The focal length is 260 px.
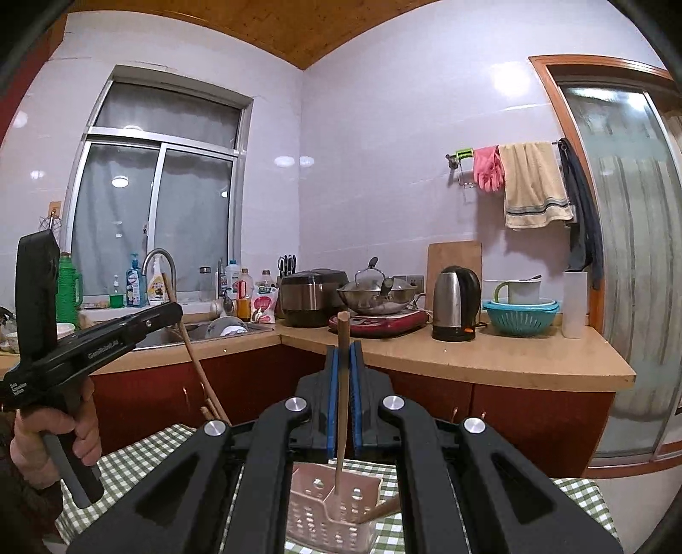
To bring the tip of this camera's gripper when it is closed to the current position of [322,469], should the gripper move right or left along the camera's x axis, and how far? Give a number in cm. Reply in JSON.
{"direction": "left", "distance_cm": 2.9}

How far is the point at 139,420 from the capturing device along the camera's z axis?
0.54 meters

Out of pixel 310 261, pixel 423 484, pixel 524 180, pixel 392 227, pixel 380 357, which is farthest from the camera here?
pixel 310 261

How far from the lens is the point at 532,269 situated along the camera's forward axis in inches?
33.71

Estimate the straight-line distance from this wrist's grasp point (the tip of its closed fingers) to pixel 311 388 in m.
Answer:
0.04

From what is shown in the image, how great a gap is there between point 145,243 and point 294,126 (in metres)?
1.39

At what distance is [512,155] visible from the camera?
2.593 ft

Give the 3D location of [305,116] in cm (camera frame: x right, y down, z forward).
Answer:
(-29.3, -134.8, 173.5)

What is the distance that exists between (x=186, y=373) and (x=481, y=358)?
0.86 m

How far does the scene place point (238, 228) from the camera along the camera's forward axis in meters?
1.49

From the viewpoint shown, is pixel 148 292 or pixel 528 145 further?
pixel 148 292

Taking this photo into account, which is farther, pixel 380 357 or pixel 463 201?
pixel 463 201

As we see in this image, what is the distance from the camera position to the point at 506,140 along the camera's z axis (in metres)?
0.86

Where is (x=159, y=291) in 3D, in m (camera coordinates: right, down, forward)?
(-0.960, 0.018, 1.129)

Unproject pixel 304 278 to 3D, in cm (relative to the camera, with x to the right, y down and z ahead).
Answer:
(-16.0, -3.9, 108.9)

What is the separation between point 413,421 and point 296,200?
1869mm

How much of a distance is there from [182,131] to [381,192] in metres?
1.40

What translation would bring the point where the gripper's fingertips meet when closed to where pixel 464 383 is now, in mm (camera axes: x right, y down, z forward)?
(286, 189, 411)

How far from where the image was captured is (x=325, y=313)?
1.10 meters

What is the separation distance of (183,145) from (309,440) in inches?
69.34

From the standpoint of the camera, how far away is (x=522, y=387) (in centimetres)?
43.3

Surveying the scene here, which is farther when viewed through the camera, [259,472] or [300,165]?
[300,165]

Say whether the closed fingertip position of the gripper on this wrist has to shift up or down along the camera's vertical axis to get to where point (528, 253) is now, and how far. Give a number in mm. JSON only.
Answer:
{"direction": "up", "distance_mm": 175}

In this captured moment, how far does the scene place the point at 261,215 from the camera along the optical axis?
156.8 cm

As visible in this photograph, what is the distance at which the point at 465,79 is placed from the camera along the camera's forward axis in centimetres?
92.7

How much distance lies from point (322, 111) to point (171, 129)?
108.8 cm

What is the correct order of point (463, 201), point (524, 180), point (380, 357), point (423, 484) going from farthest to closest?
point (463, 201)
point (524, 180)
point (380, 357)
point (423, 484)
